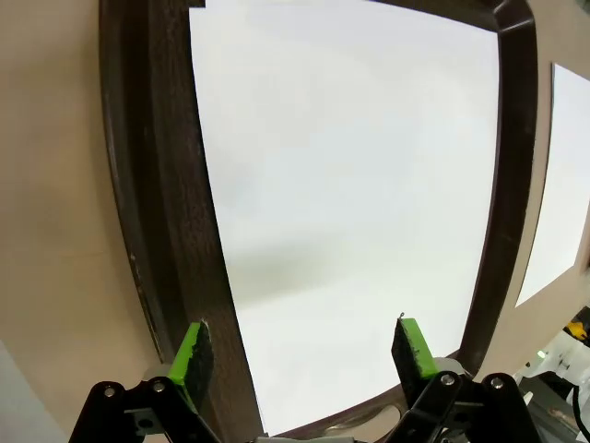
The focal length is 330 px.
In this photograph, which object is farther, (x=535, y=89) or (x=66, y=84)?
(x=535, y=89)

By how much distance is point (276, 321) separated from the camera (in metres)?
0.200

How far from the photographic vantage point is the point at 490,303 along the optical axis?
28.2 centimetres

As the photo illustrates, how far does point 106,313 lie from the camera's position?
155 mm

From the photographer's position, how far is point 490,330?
0.290 meters

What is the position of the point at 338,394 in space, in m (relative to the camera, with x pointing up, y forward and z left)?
(-0.132, 0.256, -0.032)

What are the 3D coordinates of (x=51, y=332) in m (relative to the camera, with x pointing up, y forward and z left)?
(-0.054, 0.144, 0.140)

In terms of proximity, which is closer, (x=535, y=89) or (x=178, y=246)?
(x=178, y=246)

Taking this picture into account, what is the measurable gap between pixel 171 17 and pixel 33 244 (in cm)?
12.6

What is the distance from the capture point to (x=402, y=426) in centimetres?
7.2

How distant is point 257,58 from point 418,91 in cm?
10.1

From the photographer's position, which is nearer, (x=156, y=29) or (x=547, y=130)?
(x=156, y=29)

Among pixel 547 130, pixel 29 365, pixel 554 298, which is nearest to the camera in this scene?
pixel 29 365

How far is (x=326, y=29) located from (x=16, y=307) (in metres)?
0.224

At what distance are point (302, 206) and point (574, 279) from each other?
602 mm

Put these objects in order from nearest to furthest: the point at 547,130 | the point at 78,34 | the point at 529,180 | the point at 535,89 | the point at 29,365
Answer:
1. the point at 78,34
2. the point at 29,365
3. the point at 535,89
4. the point at 529,180
5. the point at 547,130

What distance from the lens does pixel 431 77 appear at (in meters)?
0.182

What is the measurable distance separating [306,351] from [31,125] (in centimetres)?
21.2

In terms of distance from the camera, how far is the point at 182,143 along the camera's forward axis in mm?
142

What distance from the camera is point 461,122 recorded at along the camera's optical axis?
0.205 metres

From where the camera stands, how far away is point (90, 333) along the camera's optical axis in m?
0.154

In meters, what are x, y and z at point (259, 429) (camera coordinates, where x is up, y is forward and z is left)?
(-0.154, 0.234, 0.033)

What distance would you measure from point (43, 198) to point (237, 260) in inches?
4.17
